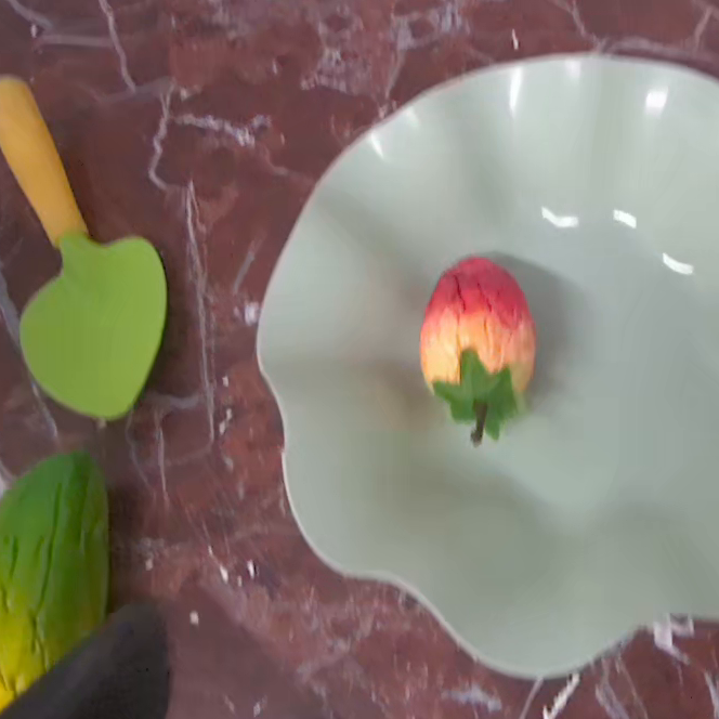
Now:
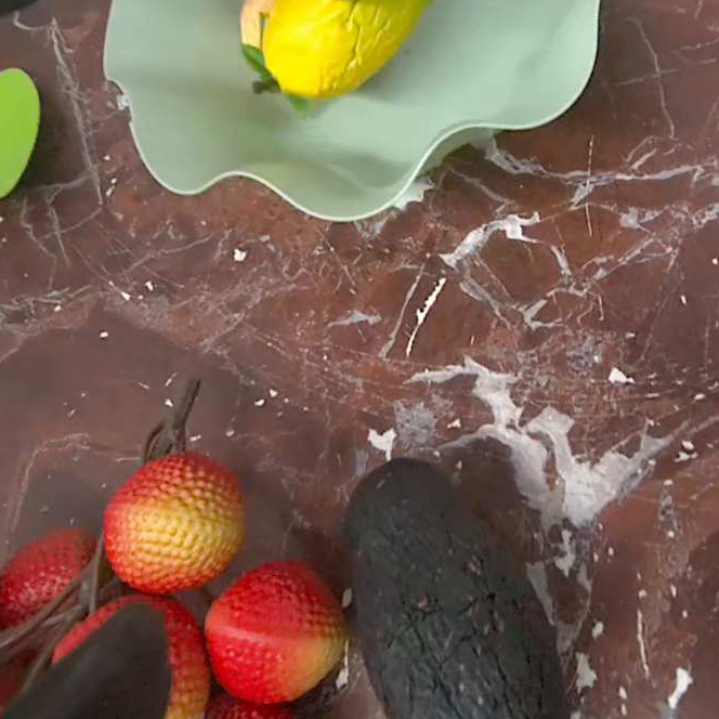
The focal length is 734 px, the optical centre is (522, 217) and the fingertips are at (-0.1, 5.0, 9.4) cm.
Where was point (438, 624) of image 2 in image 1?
out of view
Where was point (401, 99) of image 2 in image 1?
[560, 415]
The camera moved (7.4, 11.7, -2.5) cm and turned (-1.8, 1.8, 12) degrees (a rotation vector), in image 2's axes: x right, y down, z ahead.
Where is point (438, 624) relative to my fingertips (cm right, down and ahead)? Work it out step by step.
In image 1: out of view, so can't triangulate
Estimated depth ≈ 19.3 cm
Right of the camera ≈ -2.2 cm
Down from the camera ≈ 10.0 cm
From the fingertips = (right, down, depth) - fingertips = (-2.2, 10.0, 19.3) - (-0.1, 5.0, 9.4) = (-2.1, 5.0, 9.9) cm
If I closed now, would that point be between the fingertips? no
